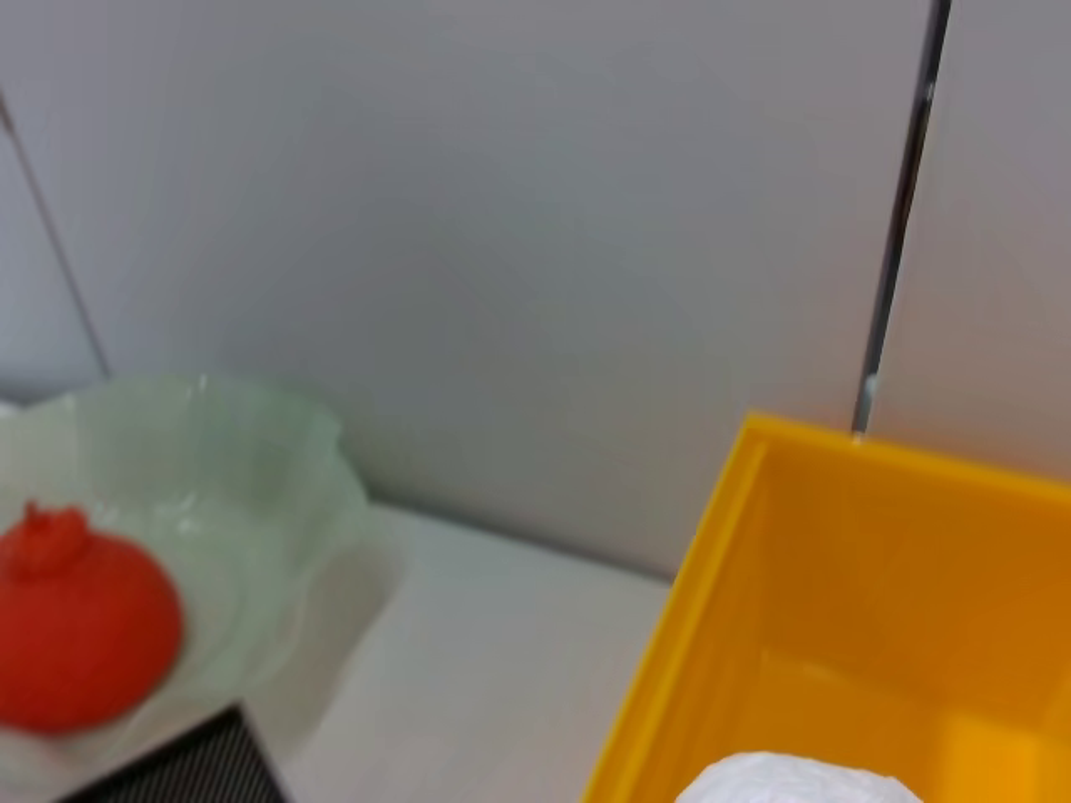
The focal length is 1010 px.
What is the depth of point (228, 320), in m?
0.496
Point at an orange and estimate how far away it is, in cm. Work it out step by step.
Position in the image: (76, 619)
Edges: (91, 526), (91, 728)
Apparent size = 728 - 526 = 202 px
Real size: about 8.0 cm
Distance = focal length * real size / apparent size = 1010 * 8.0 / 202 = 40.0 cm
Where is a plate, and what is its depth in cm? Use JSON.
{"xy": [250, 484], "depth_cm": 49.7}
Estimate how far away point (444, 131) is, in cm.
38.8
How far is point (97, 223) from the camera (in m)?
0.491
